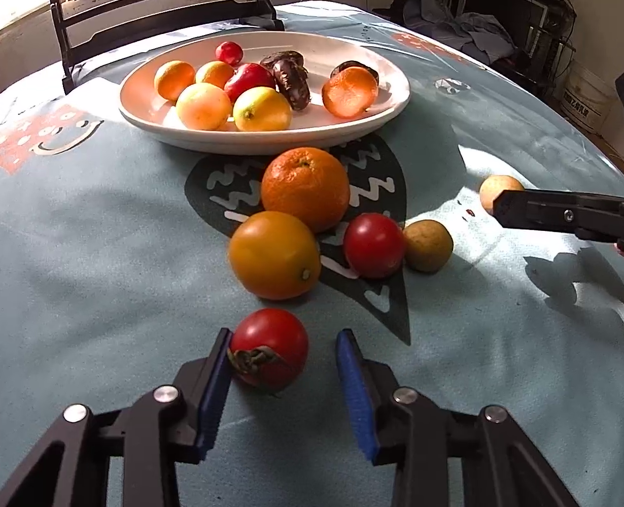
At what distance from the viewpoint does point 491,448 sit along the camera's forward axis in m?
0.054

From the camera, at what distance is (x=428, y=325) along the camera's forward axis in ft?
0.454

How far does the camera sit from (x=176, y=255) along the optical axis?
0.497ft

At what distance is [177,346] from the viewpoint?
0.403 feet

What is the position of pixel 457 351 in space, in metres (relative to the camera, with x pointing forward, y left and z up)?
(0.131, -0.070, -0.046)

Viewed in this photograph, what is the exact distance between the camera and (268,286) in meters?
0.123

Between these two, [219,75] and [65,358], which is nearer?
[65,358]

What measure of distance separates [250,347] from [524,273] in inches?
6.60

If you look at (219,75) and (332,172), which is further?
(219,75)

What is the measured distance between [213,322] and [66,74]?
44.7cm

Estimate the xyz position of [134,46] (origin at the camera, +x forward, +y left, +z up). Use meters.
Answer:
(0.397, 0.305, 0.373)

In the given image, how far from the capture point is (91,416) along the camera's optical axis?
0.189 feet

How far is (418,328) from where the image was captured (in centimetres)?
13.8

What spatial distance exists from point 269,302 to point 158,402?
0.256 ft

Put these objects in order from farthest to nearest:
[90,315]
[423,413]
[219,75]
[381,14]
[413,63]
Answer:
[381,14] → [413,63] → [219,75] → [90,315] → [423,413]

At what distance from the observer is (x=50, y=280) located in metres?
0.130

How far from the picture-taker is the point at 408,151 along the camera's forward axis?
0.223 m

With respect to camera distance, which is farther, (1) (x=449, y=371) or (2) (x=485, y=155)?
(2) (x=485, y=155)

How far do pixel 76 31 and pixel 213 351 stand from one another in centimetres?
116.3

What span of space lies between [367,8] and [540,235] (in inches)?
55.51

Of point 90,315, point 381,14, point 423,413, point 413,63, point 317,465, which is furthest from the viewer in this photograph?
point 381,14

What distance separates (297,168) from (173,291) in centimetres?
8.5

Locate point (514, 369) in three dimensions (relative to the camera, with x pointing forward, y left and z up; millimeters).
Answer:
(126, -104, -57)
